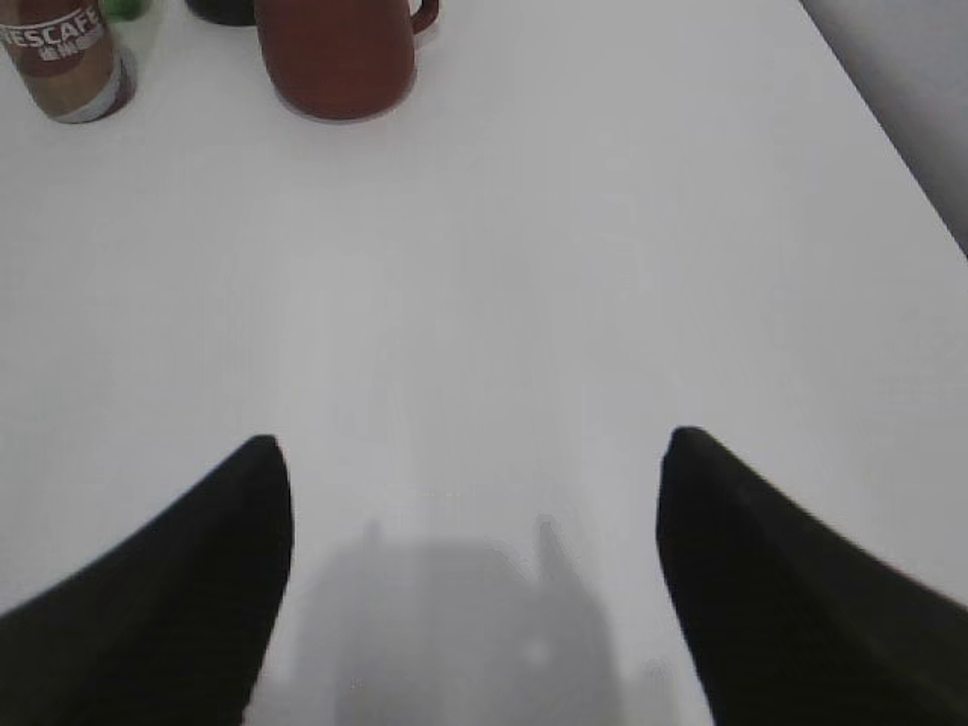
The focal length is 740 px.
The lateral correction needed for the coffee bottle at (67, 61) is to the left.
Measured along the approach axis, the fingertips are short of the coffee bottle at (67, 61) by 25.9 cm.
